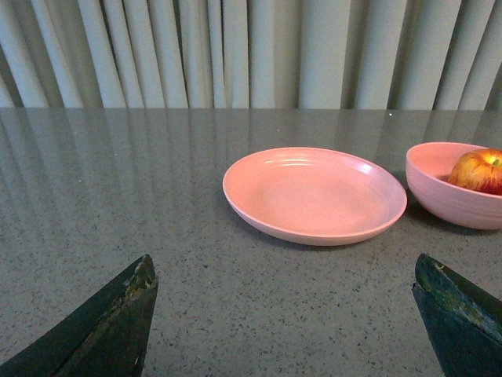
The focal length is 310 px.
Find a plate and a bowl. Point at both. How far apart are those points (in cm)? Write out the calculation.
Plate: pixel (313, 197), depth ≈ 35.8 cm
Bowl: pixel (455, 200), depth ≈ 27.9 cm
Difference across the image ≈ 11.3 cm
Depth difference = 35.8 − 27.9 = 7.9 cm
Distance = √(difference across the image² + depth difference²) = √(11.3² + 7.9²) = 13.8 cm
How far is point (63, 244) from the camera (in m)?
0.29
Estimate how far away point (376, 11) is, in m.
0.62
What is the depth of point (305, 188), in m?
0.37
